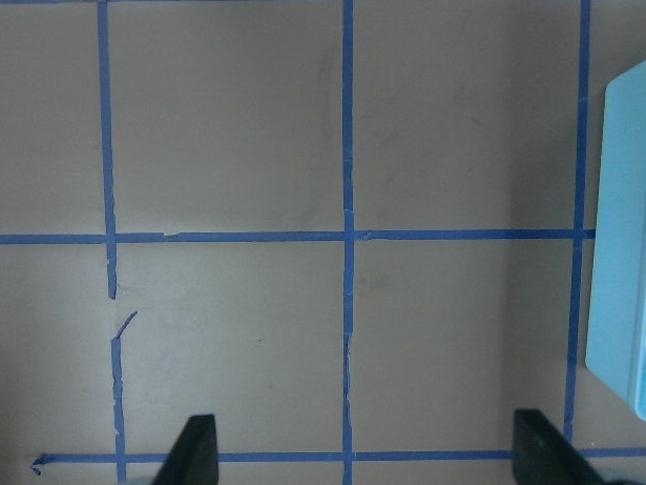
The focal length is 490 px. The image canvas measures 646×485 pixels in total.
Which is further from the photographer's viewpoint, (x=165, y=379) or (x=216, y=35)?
(x=165, y=379)

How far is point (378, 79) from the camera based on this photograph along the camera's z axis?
48.8 cm

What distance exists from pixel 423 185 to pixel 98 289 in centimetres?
35.7

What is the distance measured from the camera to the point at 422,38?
484 mm

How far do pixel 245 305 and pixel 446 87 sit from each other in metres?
0.305

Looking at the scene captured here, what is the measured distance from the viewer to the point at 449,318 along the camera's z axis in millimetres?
512

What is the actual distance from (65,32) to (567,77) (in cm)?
50.7

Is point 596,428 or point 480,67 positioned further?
point 596,428

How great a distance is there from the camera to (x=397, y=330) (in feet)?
1.685

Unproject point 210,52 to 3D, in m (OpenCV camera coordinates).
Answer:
(-0.112, -0.190, 0.487)

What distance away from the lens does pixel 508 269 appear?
507 millimetres

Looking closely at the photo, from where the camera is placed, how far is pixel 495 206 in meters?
0.500

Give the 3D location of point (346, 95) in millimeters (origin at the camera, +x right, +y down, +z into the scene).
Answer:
(23, -149, 490)

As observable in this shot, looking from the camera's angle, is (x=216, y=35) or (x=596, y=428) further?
(x=596, y=428)

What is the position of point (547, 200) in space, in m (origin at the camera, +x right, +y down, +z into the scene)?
(0.233, -0.044, 0.499)

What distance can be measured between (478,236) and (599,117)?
6.74 inches

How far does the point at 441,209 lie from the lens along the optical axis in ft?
1.644

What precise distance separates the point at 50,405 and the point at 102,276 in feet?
0.506

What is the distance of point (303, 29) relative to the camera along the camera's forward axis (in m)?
0.484

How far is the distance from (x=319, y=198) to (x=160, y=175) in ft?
0.542

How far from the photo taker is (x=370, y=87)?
1.605ft
